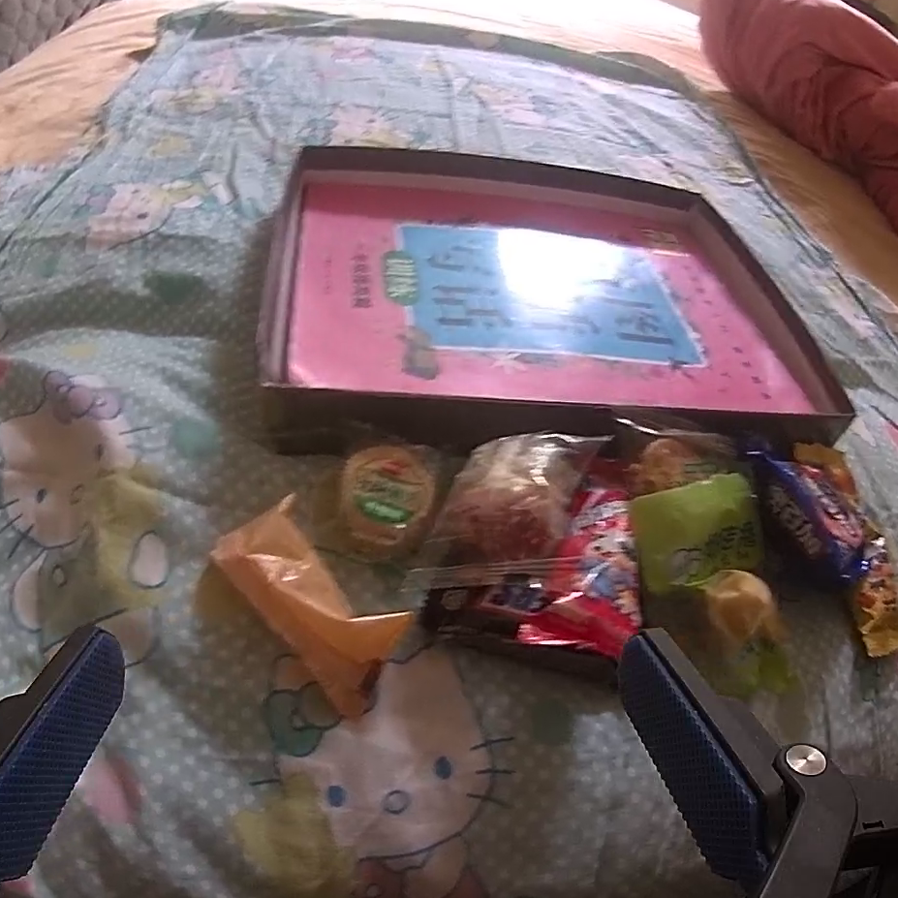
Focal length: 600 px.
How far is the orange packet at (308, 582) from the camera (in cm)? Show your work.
Actual span ≈ 6.2 cm
Opposite edges: (255, 519), (379, 667)
Span in the image = √((379 − 255)² + (667 − 519)²) = 193 px
Depth = focal length × actual span ÷ span in the image = 600 × 6.2 ÷ 193 = 19.3 cm
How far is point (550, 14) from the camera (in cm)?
77.5
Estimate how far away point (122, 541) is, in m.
0.196
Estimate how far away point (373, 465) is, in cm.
21.2
